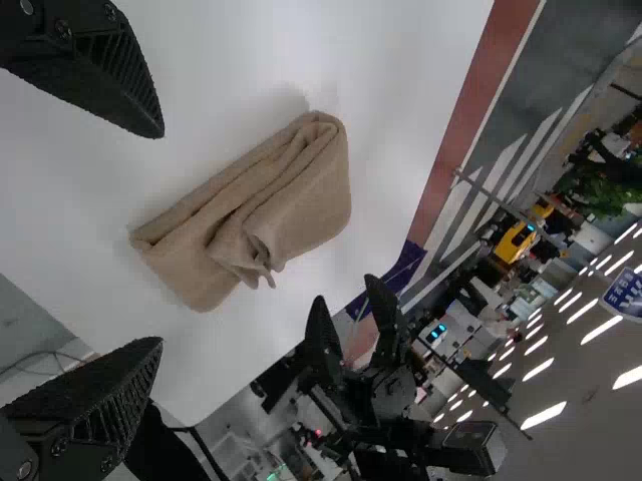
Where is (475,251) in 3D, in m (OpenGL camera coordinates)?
(3.017, -0.278, -7.625)

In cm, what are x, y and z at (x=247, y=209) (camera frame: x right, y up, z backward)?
(-7.2, 2.7, -39.2)

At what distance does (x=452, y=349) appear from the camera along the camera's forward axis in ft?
27.792

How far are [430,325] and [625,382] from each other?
3.851 m

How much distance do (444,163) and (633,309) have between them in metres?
1.735

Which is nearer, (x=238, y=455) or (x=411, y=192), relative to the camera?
(x=411, y=192)

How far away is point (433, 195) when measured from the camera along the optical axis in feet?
12.213

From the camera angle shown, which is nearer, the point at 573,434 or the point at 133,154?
the point at 133,154

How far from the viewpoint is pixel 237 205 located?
38.6 centimetres

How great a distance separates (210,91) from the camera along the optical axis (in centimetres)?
30.1

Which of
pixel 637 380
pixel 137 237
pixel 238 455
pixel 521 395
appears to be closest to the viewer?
pixel 137 237

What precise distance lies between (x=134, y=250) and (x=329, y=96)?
23.9 centimetres

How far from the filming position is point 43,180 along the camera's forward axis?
10.15 inches

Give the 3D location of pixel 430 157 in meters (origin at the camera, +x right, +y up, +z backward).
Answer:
(0.193, 0.138, -0.689)

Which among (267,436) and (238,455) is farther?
(267,436)

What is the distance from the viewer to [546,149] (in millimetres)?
5904

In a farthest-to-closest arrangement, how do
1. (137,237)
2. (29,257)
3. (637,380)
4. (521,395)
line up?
(521,395) → (637,380) → (137,237) → (29,257)

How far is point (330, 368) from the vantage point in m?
0.405

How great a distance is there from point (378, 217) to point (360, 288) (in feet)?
0.883

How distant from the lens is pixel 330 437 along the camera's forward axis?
348.5 centimetres

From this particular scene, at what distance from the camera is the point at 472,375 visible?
5.108 metres

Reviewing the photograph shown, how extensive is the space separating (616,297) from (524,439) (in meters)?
3.859

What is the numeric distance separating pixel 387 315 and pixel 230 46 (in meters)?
0.338
